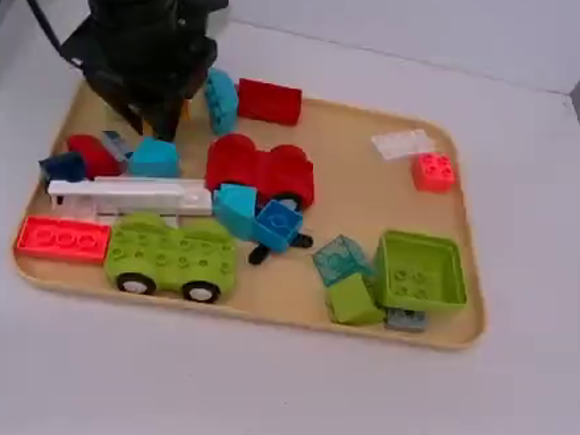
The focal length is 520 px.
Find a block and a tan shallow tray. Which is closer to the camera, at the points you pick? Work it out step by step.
Block: pixel (349, 302), depth ≈ 39.6 cm
Tan shallow tray: pixel (367, 196), depth ≈ 48.8 cm
Depths: 39.6 < 48.8
Closer to the camera: block
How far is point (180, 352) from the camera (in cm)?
38.0
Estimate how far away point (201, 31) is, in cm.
42.0
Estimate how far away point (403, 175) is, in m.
0.51
